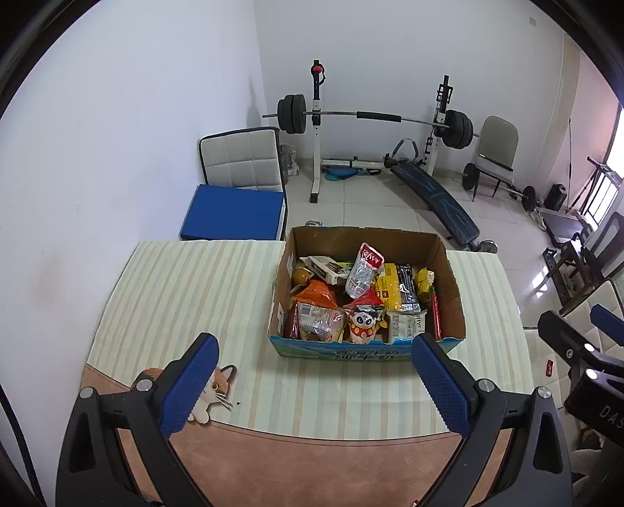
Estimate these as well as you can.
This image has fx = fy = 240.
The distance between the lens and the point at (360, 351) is 0.376 m.
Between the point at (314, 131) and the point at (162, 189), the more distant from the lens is the point at (314, 131).
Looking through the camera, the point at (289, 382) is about 0.416 m away.
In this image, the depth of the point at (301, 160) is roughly 2.173 m.
